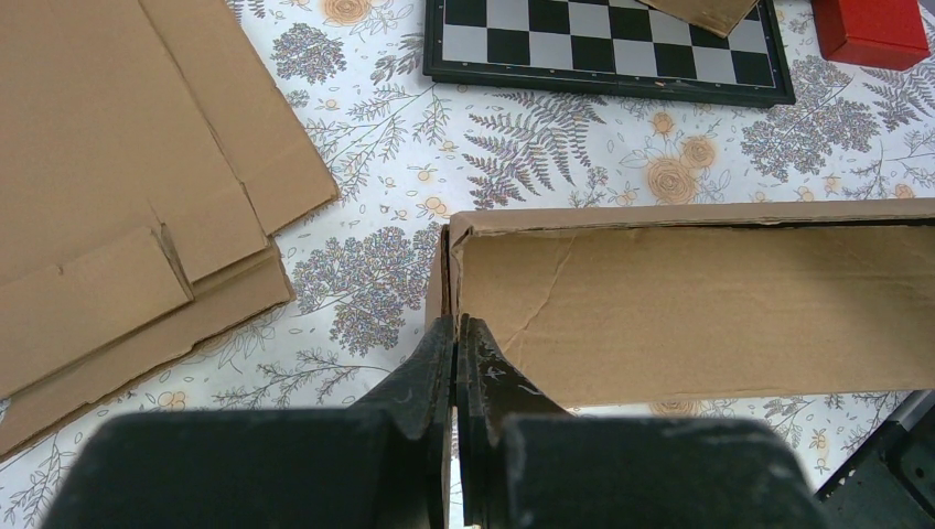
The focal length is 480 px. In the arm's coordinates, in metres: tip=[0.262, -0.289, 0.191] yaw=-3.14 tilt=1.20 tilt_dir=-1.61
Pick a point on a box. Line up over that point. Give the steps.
Box: at (163, 165)
Where the gripper would land: (435, 383)
Gap right in the picture ≈ -0.201 m
Gap up in the picture ≈ 0.148 m
Picture right, in the arm's axes = (cos(yaw), sin(yaw)) = (cos(-3.14), sin(-3.14)) = (-1.000, -0.002)
Picture up, in the arm's axes = (-sin(yaw), cos(yaw)) = (0.002, -1.000)
Move = gap right × picture right + gap up × picture up = -0.201 × (-1.000, -0.002) + 0.148 × (0.002, -1.000) = (0.201, -0.148) m
New position = tip + move = (0.262, -0.289) + (0.201, -0.148) = (0.463, -0.437) m
Distance to move = √(0.201² + (-0.148)²) = 0.250 m
Lined up before moving (within 0.02 m)? 0.250 ≥ 0.02, so no
